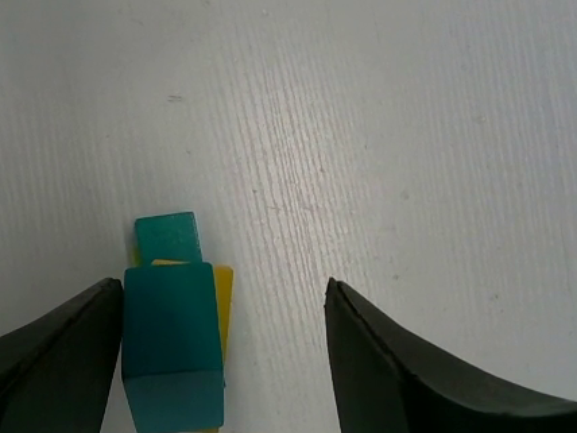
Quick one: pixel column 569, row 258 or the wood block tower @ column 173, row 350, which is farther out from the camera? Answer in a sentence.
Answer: Seen from the camera, of the wood block tower @ column 173, row 350 and pixel column 569, row 258 the further one is pixel column 569, row 258.
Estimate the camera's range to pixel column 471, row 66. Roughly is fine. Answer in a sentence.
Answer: The depth of pixel column 471, row 66 is 274 mm.
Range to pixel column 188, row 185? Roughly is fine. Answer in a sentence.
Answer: The distance from the camera to pixel column 188, row 185 comes out to 249 mm.
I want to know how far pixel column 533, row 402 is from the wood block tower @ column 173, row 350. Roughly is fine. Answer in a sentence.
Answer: The wood block tower @ column 173, row 350 lies at a distance from pixel column 533, row 402 of about 86 mm.
